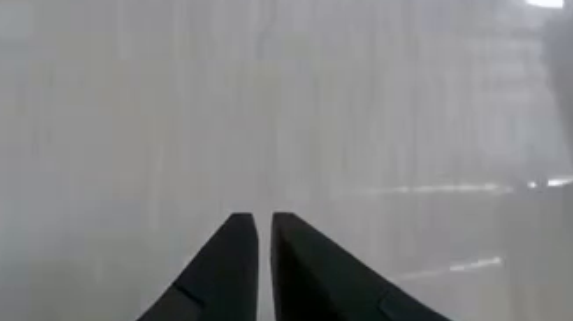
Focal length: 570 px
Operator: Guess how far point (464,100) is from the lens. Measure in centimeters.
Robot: Roughly 23.9 cm.
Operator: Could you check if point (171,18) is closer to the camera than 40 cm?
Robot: Yes.
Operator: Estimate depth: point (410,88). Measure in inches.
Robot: Roughly 9.1 in.
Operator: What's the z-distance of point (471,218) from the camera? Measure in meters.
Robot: Roughly 0.226 m.
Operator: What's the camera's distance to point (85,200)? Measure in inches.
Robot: Roughly 6.7 in.
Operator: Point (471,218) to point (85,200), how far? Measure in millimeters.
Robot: Roughly 143 mm.
